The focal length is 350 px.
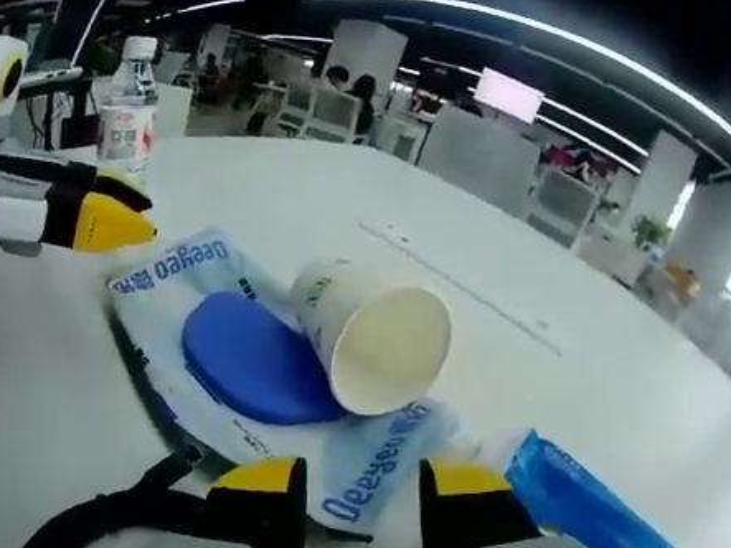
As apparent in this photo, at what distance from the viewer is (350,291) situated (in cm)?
16.4

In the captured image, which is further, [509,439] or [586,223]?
[586,223]

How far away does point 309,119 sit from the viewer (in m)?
2.973

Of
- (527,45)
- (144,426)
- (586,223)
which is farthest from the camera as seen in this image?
(527,45)

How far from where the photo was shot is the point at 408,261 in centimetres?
39.3

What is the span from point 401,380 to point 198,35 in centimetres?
593.2

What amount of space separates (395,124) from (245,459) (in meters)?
3.946

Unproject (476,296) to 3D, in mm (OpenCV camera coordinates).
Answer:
(123, 23, 376)

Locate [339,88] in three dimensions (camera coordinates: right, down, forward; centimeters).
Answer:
(-24.1, -179.7, 304.3)

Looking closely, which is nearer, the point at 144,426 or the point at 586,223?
the point at 144,426

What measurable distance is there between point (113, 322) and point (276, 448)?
138 millimetres

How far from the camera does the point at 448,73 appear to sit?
327.3 cm

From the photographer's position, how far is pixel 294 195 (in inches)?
18.42

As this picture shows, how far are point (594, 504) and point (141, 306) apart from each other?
26.8cm

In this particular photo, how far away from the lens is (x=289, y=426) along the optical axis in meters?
0.156

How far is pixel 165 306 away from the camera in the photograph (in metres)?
0.190

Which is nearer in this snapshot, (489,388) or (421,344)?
(421,344)

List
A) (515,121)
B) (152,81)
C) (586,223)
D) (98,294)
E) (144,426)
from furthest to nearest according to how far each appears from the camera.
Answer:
(515,121)
(586,223)
(152,81)
(98,294)
(144,426)

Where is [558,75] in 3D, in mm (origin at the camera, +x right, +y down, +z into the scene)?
(2825, -2995, 3994)

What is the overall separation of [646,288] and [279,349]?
10.678ft

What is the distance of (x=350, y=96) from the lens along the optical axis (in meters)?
2.766

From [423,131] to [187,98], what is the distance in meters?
2.729

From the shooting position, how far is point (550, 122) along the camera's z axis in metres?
4.373
